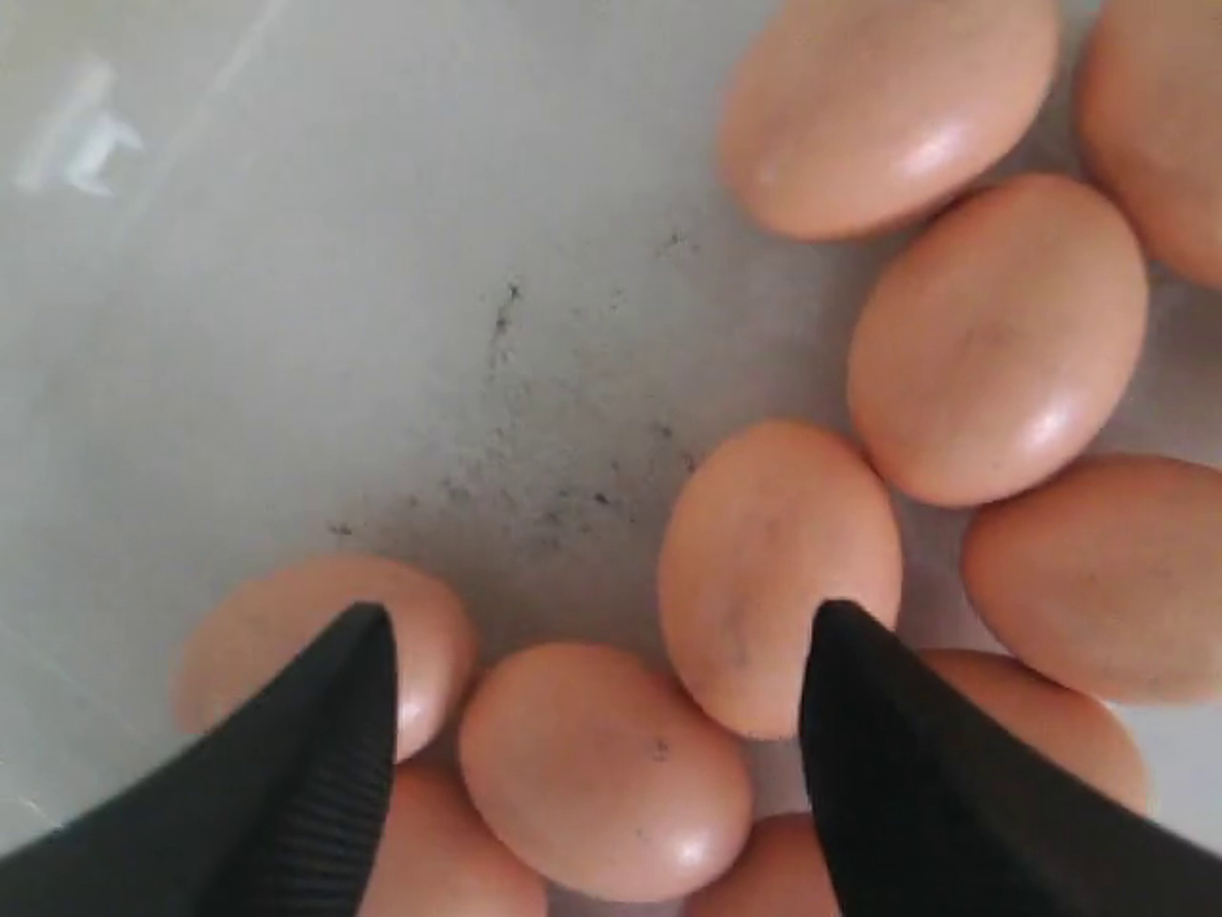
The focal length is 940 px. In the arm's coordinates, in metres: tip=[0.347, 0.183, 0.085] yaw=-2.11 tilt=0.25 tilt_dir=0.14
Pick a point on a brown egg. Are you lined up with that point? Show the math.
Brown egg: at (999, 335)
Spot straight below the gripper: (662, 502)
Offset right in the image: about 0.056 m
Offset up in the image: about 0.041 m
Image right, in the arm's axes = (cos(yaw), sin(yaw)) = (cos(-2.11), sin(-2.11)) = (-0.513, -0.858)
Image up, in the arm's axes = (-sin(yaw), cos(yaw)) = (0.858, -0.513)
Move = offset right * image right + offset up * image up = 0.056 * (-0.513, -0.858) + 0.041 * (0.858, -0.513) = (0.006, -0.069) m
New position = tip + move = (0.347, 0.183) + (0.006, -0.069) = (0.353, 0.114) m
Length of the move = sqrt(0.006^2 + (-0.069)^2) = 0.069 m
Lined up (within 0.02 m)? 0.069 >= 0.02, so no
